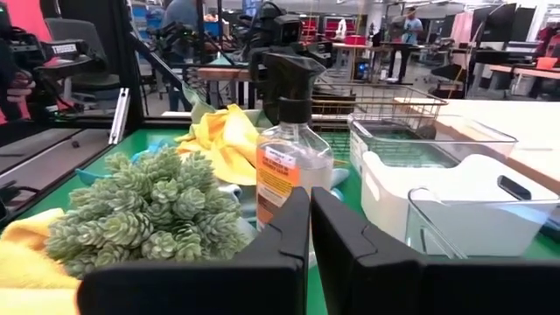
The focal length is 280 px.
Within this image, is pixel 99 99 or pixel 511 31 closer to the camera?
pixel 99 99

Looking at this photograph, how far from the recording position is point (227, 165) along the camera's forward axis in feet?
1.439

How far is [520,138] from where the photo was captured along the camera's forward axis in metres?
0.705

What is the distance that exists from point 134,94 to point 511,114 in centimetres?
117.0

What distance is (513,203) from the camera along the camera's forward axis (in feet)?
1.003

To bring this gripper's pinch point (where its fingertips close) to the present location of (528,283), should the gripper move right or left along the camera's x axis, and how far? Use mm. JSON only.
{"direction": "right", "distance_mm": 20}

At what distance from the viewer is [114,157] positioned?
241 mm

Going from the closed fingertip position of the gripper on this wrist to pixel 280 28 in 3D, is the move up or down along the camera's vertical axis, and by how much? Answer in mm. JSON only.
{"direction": "up", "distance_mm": 272}

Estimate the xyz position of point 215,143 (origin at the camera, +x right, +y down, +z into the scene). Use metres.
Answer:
(-0.112, -0.024, 0.502)

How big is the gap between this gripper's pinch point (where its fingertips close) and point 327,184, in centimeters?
17.6

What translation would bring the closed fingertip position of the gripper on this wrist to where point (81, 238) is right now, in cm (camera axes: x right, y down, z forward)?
(-13.9, 3.4, 7.3)

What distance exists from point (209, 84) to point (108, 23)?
5.136 ft

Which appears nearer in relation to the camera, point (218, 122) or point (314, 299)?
point (314, 299)

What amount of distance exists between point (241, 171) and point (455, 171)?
1.081ft

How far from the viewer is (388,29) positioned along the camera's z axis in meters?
4.691

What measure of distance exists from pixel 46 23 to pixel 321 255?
375.4cm

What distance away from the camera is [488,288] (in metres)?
0.035

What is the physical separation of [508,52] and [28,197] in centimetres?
452.7

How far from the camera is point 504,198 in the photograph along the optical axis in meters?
0.388

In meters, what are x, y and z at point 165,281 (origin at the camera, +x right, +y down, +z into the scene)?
(-0.014, 0.015, 0.034)

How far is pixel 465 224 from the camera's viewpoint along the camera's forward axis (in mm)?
316

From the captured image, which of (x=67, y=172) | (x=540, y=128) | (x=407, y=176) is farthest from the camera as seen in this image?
(x=540, y=128)

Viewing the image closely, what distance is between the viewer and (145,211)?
0.666 feet

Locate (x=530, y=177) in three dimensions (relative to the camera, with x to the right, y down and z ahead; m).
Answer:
(0.479, 0.039, 0.535)

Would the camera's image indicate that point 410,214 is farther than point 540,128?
No

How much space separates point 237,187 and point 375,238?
325 millimetres

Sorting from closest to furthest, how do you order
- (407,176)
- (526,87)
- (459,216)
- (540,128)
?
(459,216) < (407,176) < (540,128) < (526,87)
